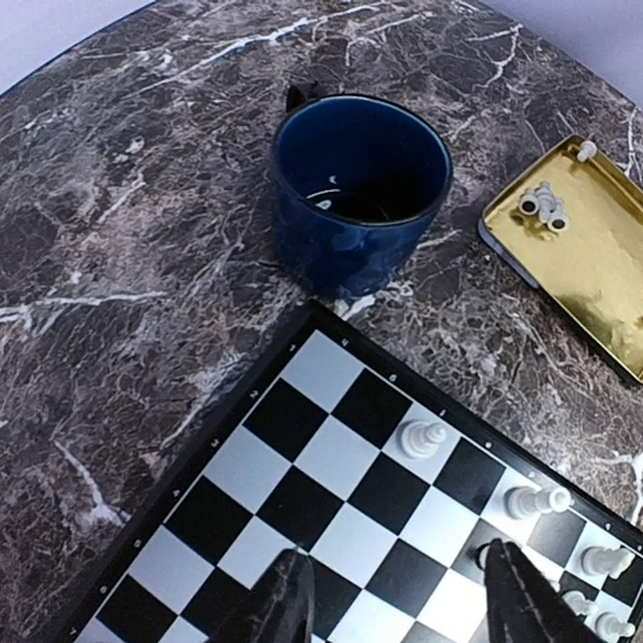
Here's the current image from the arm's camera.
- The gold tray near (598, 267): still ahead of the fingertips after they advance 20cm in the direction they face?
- Yes.
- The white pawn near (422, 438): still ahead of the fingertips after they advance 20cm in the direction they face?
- No.
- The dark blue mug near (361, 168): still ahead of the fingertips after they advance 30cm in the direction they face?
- No.
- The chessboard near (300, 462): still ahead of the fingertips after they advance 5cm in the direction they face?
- Yes.
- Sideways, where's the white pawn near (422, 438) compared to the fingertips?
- Right by 1.3cm.
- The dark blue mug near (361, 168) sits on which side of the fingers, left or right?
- Left.
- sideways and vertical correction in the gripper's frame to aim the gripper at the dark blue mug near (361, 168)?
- Left by 2.1cm, up by 6.4cm.
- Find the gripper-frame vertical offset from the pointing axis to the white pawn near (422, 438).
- Down by 5.7cm.
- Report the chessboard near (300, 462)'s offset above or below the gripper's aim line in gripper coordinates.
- Down by 6.2cm.
